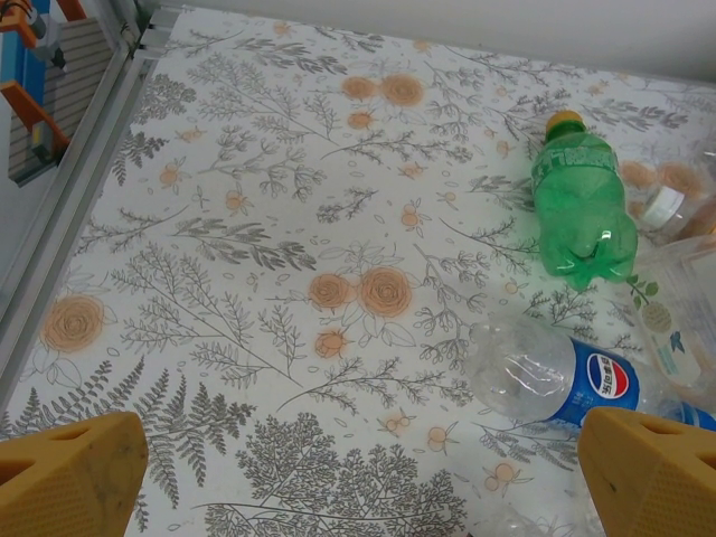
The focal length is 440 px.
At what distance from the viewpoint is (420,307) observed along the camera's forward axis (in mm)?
323

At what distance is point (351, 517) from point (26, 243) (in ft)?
1.060

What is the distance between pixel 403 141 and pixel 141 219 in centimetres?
22.4

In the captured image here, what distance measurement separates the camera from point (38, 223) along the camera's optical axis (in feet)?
1.161

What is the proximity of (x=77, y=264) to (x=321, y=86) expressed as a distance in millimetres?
252

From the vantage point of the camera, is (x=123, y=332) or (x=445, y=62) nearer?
(x=123, y=332)

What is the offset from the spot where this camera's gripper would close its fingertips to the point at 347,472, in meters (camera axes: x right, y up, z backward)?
(-0.006, -0.093, -0.180)

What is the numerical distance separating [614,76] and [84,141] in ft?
1.674

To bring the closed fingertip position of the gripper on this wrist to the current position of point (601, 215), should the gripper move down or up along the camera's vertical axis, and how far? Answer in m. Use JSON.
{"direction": "up", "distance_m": 0.070}

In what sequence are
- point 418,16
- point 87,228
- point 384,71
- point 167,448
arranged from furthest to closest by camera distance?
point 418,16, point 384,71, point 87,228, point 167,448

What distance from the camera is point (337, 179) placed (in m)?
0.363

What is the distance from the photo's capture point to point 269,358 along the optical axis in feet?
0.981

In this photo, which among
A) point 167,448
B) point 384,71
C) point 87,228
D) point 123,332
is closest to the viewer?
point 167,448

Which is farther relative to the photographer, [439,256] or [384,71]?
[384,71]

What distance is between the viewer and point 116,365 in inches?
11.38

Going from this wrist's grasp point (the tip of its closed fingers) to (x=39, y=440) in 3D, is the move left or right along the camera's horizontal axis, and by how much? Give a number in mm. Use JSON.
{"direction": "left", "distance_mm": 58}

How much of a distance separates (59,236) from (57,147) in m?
0.120

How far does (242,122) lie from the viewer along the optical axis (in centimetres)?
38.0

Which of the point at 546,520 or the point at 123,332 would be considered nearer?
the point at 546,520

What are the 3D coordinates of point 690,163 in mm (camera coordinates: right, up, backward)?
(311, 96, -401)

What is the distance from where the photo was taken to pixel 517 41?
1.578 feet

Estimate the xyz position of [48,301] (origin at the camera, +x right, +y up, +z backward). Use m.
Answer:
(-0.212, -0.023, -0.303)

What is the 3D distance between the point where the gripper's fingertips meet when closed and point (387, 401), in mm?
208

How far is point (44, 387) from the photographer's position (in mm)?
280

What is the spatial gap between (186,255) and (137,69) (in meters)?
0.206

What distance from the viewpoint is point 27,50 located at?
0.350 metres

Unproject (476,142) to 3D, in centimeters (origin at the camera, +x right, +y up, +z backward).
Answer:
(10.9, 11.2, -39.1)
